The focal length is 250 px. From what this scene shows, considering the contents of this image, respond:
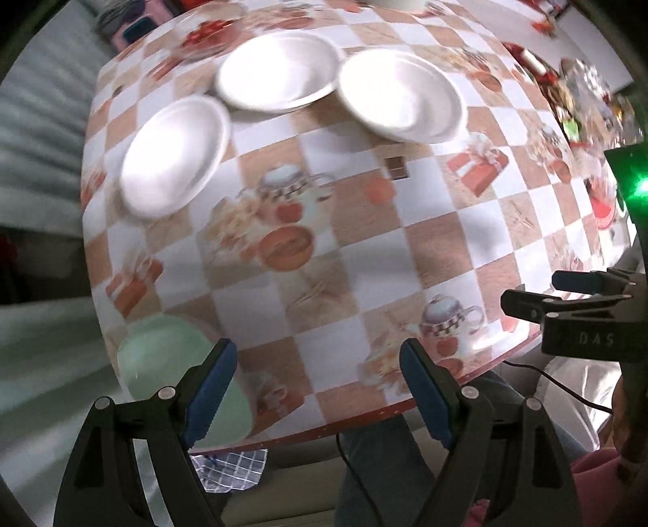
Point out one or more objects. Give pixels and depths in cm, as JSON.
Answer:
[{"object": "table", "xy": [365, 251], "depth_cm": 21.7}, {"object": "pale green plate", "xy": [162, 365], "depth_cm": 18.5}]

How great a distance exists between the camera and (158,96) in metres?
0.211

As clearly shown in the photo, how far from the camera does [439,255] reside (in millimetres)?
218

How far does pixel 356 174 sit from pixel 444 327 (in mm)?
169

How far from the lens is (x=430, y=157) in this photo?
0.215m

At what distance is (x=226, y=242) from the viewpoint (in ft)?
0.708

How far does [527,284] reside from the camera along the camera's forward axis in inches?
8.56

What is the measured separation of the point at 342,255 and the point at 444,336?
0.129m

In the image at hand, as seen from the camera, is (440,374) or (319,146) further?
(319,146)

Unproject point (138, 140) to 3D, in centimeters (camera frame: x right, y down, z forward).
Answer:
(-17.9, -13.5, 17.2)

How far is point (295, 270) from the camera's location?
0.712 ft

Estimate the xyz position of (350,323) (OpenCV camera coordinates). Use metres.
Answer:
(0.028, 0.042, 0.218)

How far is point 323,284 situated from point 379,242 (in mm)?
63

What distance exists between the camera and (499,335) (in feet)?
0.719

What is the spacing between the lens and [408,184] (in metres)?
0.216

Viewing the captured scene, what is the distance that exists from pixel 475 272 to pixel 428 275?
0.057 m

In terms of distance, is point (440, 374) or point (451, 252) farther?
point (451, 252)

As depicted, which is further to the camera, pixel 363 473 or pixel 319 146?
pixel 363 473
